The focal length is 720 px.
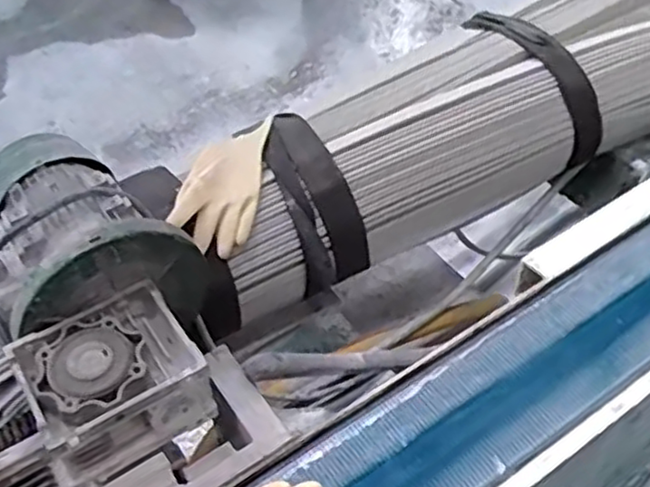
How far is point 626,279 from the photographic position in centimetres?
74.2

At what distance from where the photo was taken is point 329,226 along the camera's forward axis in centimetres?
90.0

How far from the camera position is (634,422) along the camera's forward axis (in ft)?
2.372

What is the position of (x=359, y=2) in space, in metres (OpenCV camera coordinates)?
(0.102, -0.716, 2.127)

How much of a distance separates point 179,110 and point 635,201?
4.242 feet

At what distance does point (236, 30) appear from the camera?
197.0 centimetres

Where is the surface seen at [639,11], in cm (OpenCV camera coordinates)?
(44.6, -33.0, 103.3)

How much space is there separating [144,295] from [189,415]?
0.388 feet

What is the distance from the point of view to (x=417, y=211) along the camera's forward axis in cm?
95.3

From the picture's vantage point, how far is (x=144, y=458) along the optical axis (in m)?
0.627

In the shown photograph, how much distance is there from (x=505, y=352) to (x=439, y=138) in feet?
1.162

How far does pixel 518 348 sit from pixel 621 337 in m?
0.100

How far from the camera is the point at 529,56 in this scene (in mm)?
981

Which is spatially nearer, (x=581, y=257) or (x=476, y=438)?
(x=476, y=438)

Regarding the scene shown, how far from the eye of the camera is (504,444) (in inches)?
24.70

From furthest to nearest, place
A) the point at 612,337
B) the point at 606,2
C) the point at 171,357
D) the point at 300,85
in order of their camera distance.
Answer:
the point at 300,85
the point at 606,2
the point at 612,337
the point at 171,357

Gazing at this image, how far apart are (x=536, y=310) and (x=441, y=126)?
0.323 m

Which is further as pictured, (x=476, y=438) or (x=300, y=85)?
(x=300, y=85)

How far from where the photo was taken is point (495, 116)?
955 mm

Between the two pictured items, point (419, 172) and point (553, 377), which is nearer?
point (553, 377)

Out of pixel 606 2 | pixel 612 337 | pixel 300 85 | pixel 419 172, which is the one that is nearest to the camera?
pixel 612 337

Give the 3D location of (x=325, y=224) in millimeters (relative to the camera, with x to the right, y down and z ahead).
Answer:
(0, -24, 898)

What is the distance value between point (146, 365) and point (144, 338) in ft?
0.104
